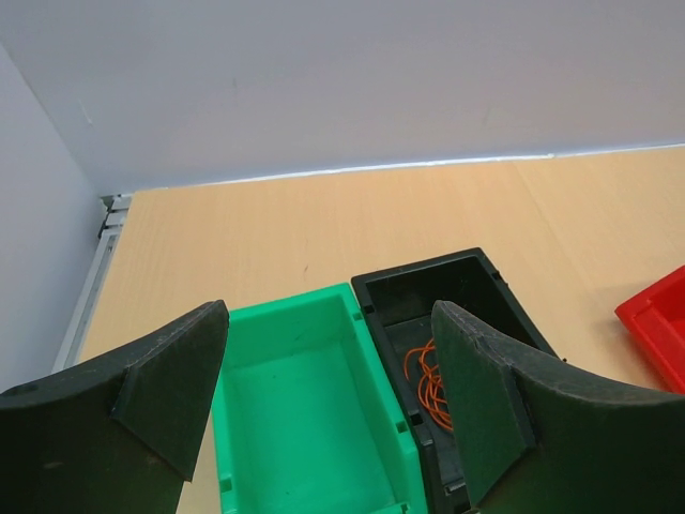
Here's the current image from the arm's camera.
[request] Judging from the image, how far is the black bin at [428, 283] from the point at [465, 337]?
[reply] 25.5 centimetres
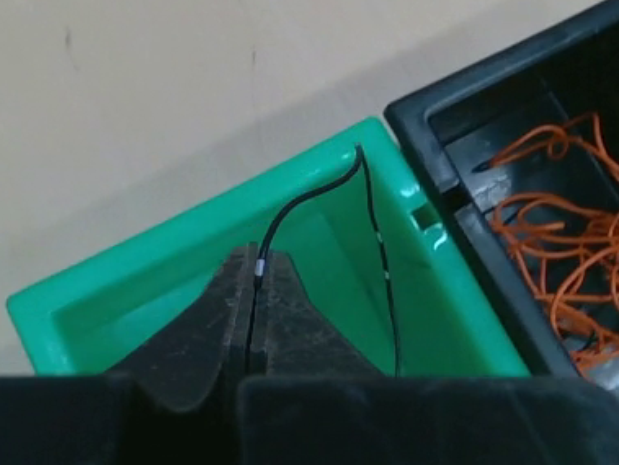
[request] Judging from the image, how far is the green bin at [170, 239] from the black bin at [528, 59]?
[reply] 12.5 centimetres
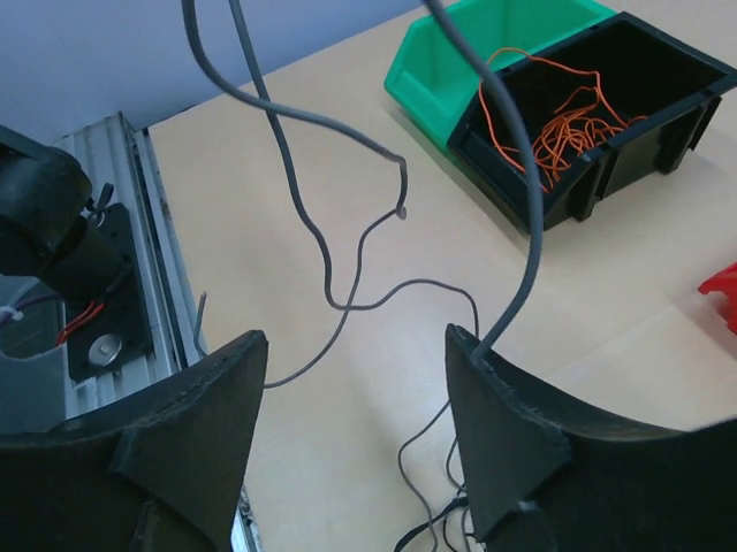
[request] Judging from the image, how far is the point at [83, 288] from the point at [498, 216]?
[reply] 35.9 centimetres
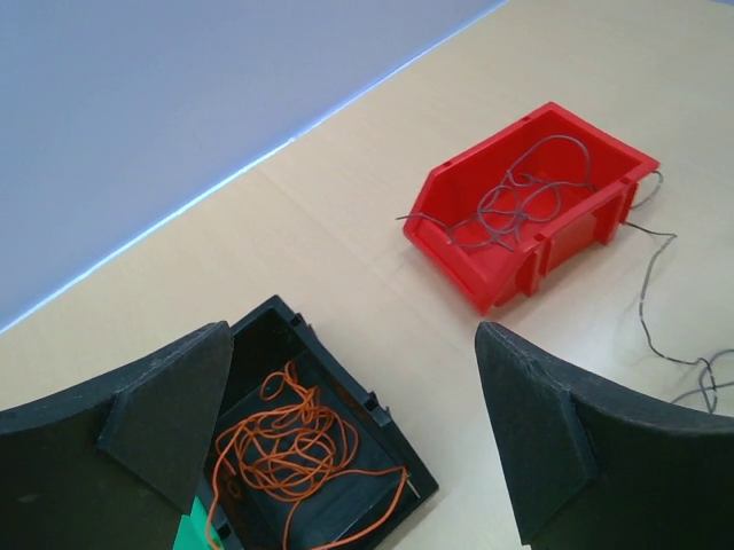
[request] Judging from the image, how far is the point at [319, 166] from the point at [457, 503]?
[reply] 39.7 centimetres
